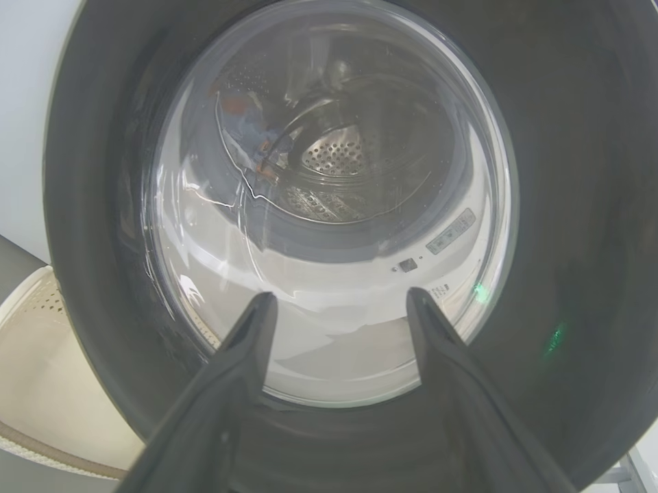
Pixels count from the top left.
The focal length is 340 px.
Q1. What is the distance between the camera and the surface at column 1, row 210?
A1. It's about 403 mm away.

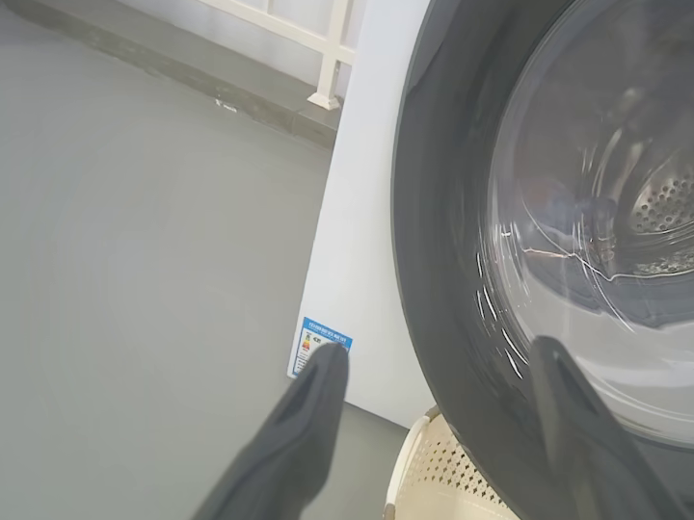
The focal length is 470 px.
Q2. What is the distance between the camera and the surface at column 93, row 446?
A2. It's about 576 mm away.

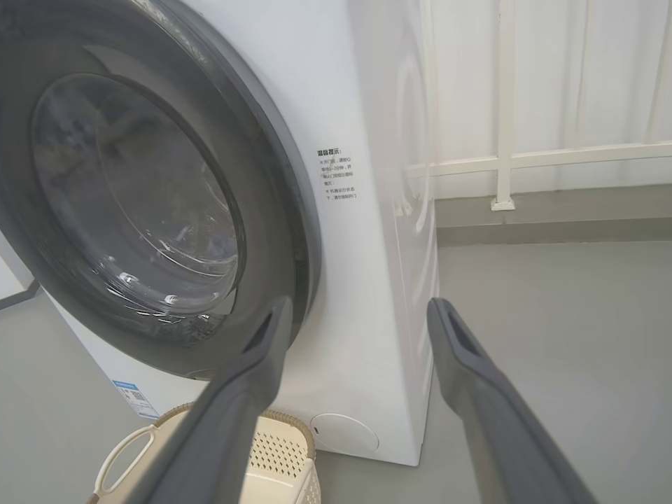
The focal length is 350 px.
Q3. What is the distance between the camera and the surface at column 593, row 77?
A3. It's about 1033 mm away.

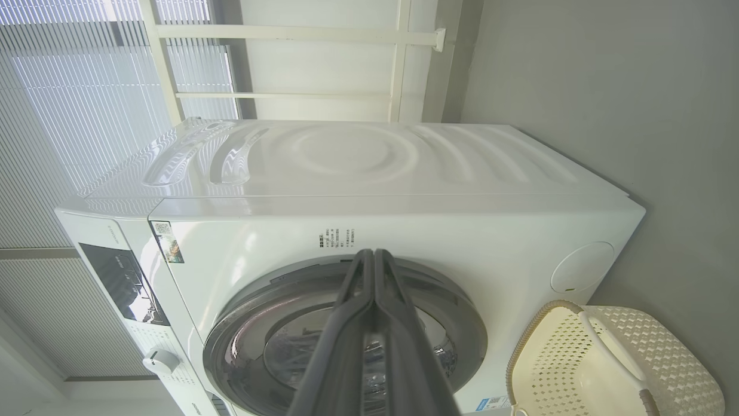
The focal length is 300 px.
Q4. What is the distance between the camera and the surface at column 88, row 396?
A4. It's about 1856 mm away.

